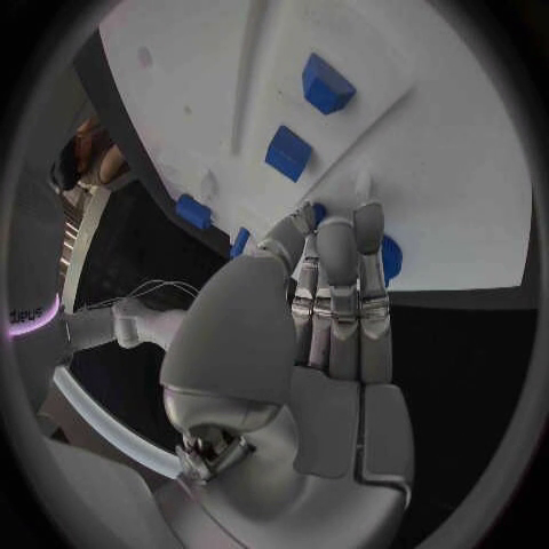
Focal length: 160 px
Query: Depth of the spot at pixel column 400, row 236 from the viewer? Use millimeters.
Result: 96 millimeters
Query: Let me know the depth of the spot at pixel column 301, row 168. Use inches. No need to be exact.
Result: 3 inches
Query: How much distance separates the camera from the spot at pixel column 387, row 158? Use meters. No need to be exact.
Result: 0.06 meters
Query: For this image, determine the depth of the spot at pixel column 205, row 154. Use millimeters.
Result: 121 millimeters
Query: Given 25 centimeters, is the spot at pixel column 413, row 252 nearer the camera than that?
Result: Yes
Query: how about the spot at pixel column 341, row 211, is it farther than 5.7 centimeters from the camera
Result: Yes
